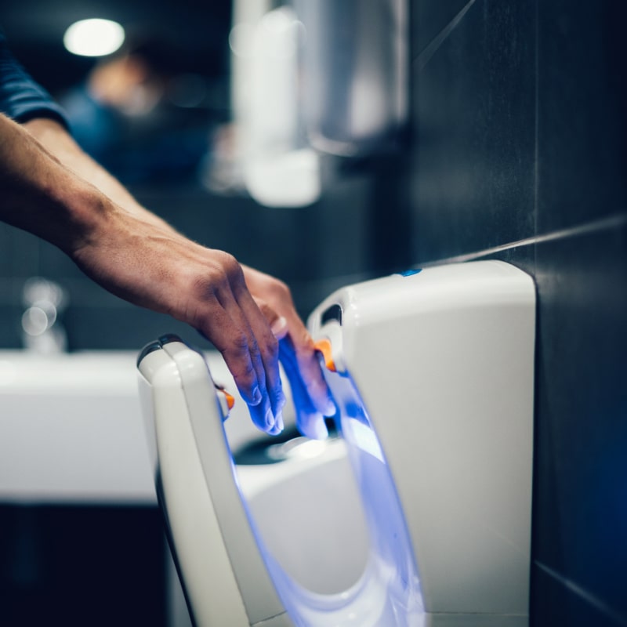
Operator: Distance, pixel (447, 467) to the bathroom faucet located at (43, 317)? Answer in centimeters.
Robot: Approx. 115.3 centimeters.
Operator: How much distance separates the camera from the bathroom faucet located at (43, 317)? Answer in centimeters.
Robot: Approx. 178.7 centimeters.
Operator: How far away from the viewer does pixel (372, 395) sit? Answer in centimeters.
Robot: Approx. 79.9 centimeters.
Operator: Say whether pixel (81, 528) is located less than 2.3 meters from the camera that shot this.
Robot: Yes.
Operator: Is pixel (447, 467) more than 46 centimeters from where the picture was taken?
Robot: Yes.
